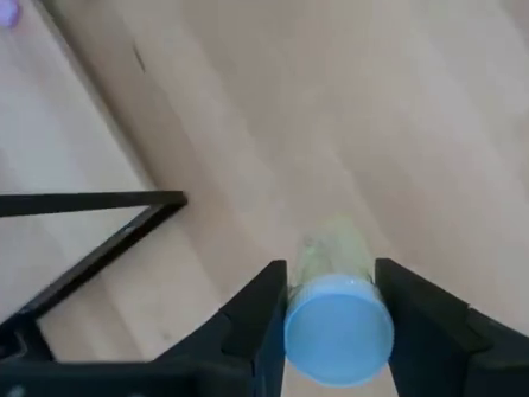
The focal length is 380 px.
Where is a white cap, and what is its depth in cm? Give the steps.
Location: (339, 326)
Edges: (339, 274), (339, 386)
Apparent size = 386 - 274 = 112 px
Real size ≈ 2.5 cm
Distance from the camera = focal length × real size / apparent size = 380 × 2.5 / 112 = 8.5 cm
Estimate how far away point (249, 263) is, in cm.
30.5
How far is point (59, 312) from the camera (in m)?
0.359
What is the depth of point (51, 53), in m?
0.284
